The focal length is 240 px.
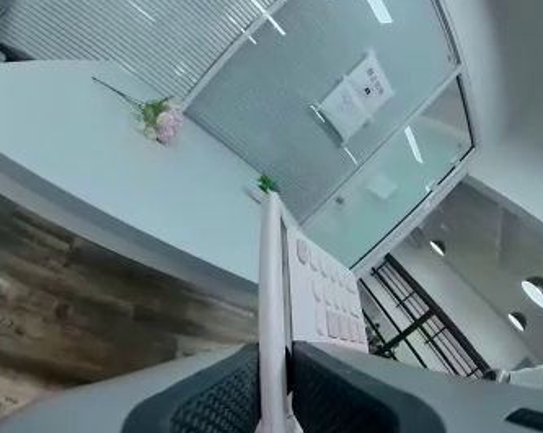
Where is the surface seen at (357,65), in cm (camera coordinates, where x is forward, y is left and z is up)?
(126.5, -49.4, 87.7)

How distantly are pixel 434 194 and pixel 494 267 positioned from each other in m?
4.33

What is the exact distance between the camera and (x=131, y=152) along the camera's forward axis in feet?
1.42

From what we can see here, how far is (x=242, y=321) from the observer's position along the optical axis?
1.55m

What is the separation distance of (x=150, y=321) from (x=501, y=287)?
652.2cm

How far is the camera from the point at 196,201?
1.608ft

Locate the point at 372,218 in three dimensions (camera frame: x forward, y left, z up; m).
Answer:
(2.375, -1.018, -0.020)

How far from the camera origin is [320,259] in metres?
0.15

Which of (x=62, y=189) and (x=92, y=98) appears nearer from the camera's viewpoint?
(x=62, y=189)

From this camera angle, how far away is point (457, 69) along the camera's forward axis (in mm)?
1456

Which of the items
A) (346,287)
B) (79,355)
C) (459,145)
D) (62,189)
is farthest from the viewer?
(459,145)

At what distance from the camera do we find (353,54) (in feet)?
4.04

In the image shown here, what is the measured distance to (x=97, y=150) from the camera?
0.34m

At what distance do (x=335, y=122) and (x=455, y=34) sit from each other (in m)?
1.17

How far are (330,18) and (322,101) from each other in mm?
457

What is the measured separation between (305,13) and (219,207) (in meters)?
1.16

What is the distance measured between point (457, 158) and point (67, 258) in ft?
10.39

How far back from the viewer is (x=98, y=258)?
1.09 m

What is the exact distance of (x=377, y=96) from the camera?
1.41m

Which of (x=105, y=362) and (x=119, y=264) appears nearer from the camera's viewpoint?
(x=105, y=362)

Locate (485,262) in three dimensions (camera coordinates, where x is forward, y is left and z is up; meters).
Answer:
(4.547, -4.913, -1.021)

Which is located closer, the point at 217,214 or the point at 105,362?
the point at 217,214

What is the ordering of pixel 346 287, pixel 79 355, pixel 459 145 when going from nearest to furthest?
1. pixel 346 287
2. pixel 79 355
3. pixel 459 145
